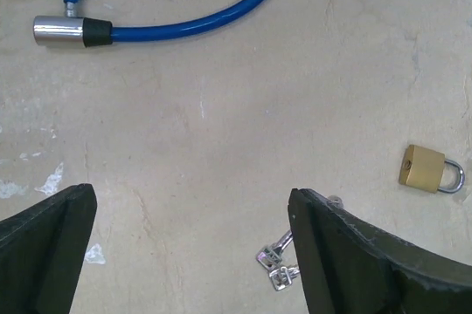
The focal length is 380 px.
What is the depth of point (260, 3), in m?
0.34
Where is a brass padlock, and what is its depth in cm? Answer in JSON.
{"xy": [422, 165], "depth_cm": 32.7}
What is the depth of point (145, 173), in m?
0.32
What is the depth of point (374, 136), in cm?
33.9
